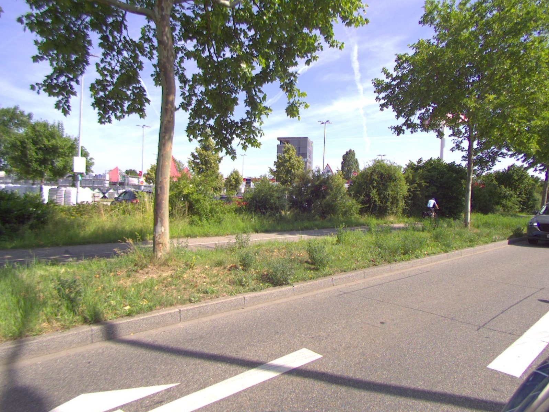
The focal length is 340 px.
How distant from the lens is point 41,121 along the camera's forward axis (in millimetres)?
28566

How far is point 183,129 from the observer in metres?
9.79

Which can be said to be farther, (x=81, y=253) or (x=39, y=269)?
(x=81, y=253)

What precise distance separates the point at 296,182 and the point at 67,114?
1377cm

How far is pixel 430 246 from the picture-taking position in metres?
9.85

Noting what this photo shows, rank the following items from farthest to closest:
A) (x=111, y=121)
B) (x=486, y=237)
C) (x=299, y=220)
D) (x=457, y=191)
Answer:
(x=457, y=191), (x=299, y=220), (x=486, y=237), (x=111, y=121)

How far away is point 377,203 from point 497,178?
33.1 m

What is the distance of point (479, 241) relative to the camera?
11633 millimetres

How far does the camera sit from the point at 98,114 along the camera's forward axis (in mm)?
8796

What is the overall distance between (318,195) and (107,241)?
1197 cm

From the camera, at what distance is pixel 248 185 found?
17792 mm

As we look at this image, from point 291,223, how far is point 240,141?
9.58 meters

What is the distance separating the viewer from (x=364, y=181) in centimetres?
2331

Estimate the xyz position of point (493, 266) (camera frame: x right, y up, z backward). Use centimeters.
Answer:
(530, -140, -831)

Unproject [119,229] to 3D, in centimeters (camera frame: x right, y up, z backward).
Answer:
(-540, -79, -1183)

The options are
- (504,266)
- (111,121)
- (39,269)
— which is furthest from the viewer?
(111,121)

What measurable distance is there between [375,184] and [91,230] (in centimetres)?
1751

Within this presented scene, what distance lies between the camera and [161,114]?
5793 millimetres

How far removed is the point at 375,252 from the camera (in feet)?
28.7

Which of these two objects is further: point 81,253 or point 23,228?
point 23,228

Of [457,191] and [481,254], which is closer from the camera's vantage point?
[481,254]

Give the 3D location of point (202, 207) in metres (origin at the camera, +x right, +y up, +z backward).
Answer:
(-3.23, -0.08, -15.28)

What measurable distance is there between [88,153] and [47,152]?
2470 cm
